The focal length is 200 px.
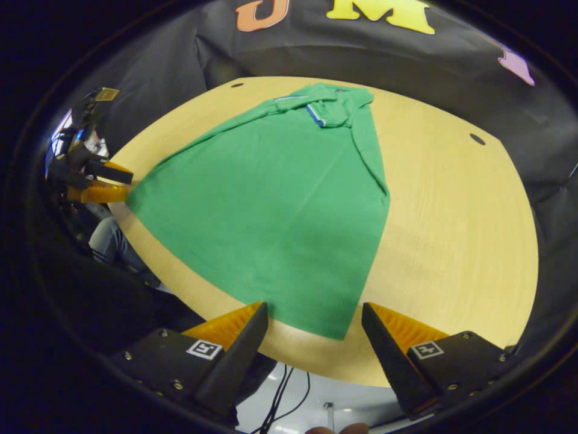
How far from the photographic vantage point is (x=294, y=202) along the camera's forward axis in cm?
21.6

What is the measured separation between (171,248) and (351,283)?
208 mm

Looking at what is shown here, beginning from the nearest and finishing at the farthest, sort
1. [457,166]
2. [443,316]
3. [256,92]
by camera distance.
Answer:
[443,316], [457,166], [256,92]

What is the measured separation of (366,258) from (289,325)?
0.101 meters

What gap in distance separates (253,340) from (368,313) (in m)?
0.085

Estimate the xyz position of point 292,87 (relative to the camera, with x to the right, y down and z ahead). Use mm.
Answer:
(-6, -469, 483)

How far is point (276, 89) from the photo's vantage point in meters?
0.477

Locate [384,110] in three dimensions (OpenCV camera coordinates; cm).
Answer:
(21.4, -29.3, 35.0)

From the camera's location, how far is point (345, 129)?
29.5 cm

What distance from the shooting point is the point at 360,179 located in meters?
0.226

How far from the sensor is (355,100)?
37.0cm

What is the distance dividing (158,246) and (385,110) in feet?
1.727

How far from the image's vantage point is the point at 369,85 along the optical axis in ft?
1.576

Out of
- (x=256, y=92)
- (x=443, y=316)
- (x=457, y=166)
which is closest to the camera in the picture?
(x=443, y=316)

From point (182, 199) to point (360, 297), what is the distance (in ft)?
0.852

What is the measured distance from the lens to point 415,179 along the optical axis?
21.7cm

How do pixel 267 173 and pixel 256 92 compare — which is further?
pixel 256 92

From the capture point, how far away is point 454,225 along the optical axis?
0.171m

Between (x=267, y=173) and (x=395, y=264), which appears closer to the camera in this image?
(x=395, y=264)

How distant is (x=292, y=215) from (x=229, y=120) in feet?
1.001

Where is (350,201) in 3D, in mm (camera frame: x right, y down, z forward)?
(69, -20, 208)

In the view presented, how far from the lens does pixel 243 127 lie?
12.88 inches
